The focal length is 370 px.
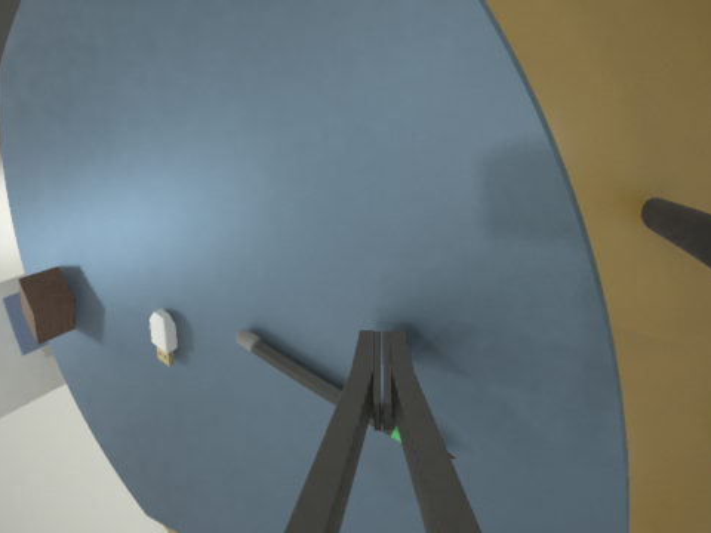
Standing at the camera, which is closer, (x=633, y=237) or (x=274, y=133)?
(x=274, y=133)

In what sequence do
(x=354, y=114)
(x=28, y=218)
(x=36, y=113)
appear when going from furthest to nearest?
1. (x=28, y=218)
2. (x=36, y=113)
3. (x=354, y=114)

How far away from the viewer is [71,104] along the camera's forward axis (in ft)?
0.682

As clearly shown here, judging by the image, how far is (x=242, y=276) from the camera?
0.511 feet

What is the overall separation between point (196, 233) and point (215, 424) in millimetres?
119

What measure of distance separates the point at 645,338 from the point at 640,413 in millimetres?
277

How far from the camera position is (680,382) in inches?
31.04

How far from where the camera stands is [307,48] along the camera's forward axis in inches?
4.52

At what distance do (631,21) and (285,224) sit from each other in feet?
3.592

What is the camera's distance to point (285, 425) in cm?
17.1

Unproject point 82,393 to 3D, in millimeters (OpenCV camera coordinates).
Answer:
(-341, 155, 356)

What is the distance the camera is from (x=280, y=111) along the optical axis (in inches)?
4.97

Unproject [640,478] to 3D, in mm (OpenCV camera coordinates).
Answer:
(1015, 775, 900)

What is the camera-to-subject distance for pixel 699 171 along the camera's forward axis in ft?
2.140

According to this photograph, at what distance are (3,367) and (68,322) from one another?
6.373ft

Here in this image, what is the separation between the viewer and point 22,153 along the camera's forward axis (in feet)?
0.970

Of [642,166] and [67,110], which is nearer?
[67,110]
